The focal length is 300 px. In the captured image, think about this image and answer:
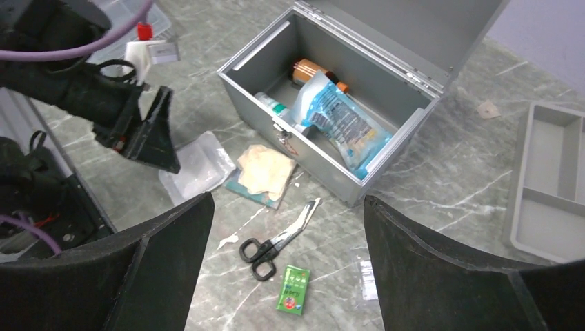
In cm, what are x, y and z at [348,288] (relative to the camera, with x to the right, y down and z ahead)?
(6.9, 17.2, 41.1)

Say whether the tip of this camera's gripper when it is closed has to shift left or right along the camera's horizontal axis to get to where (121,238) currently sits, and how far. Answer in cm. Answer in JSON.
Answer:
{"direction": "left", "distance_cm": 4.7}

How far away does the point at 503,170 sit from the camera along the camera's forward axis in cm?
45.6

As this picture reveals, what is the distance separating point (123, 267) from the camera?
0.07 metres

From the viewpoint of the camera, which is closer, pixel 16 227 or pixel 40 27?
pixel 40 27

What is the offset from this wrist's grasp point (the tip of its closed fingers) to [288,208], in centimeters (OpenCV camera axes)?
(-0.8, 4.9, 30.8)

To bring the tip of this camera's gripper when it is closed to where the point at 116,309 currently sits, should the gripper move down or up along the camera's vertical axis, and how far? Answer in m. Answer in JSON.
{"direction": "down", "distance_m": 0.016}

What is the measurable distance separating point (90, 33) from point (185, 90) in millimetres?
259

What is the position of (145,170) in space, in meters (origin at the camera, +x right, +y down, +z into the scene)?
(-0.253, 0.011, 0.496)

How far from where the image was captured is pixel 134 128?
0.36 m

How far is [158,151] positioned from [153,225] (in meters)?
0.33

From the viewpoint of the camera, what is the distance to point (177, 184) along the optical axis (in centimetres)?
48.2

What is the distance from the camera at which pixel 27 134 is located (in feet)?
1.76

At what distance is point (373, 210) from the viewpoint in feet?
0.42

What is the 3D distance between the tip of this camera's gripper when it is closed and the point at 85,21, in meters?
0.28

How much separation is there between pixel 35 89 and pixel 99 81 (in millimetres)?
57

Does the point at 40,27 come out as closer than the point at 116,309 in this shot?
No

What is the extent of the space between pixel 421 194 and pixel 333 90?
21.0cm

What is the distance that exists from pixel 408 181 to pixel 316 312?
23.4 centimetres

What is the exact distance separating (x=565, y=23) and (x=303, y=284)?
54.8cm

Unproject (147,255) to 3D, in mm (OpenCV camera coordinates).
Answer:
(-43, 26, 85)

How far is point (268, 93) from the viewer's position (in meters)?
0.53

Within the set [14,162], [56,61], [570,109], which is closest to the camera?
[56,61]

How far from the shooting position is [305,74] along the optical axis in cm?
48.9

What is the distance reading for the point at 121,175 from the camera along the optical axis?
496 mm

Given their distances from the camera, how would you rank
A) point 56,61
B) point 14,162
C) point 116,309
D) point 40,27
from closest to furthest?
point 116,309 < point 40,27 < point 56,61 < point 14,162

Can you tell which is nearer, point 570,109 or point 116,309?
point 116,309
